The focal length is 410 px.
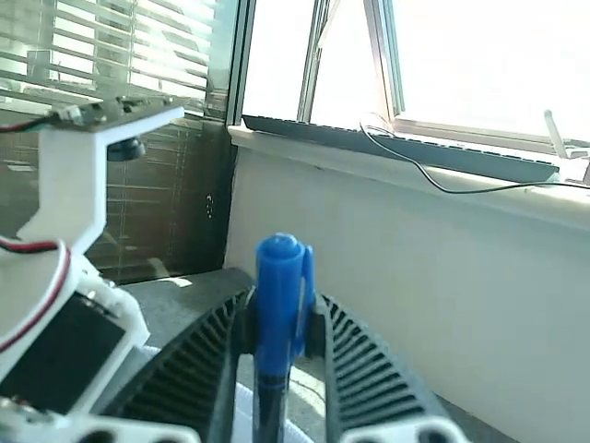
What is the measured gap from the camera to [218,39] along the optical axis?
0.70 m

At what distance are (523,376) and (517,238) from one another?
146mm

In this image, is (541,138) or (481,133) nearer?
(541,138)

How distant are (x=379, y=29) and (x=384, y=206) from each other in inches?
20.34

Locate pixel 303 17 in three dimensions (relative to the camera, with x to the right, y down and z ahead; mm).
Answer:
(-4, -387, 792)

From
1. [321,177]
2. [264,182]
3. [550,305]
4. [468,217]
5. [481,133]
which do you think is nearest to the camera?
[550,305]

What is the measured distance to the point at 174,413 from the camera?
7.9cm

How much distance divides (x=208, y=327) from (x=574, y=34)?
80.9cm

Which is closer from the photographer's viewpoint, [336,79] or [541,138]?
[541,138]

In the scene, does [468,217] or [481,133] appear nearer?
[468,217]

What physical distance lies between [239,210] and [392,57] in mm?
490

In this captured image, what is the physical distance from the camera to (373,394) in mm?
85

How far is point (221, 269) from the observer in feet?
2.58

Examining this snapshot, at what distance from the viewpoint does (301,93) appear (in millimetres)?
836

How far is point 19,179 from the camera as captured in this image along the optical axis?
1.861ft

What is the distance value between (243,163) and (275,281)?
0.65m

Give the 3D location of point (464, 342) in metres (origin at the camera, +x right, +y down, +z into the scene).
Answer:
(0.184, 0.140, 0.484)

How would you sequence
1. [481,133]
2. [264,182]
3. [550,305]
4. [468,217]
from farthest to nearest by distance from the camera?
[481,133]
[264,182]
[468,217]
[550,305]

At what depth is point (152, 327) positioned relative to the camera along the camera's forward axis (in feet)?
1.85

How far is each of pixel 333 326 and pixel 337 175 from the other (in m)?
0.50

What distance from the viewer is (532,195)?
1.296ft

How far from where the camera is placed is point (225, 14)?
0.69 metres

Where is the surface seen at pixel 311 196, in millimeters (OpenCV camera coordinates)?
(8, -40, 636)
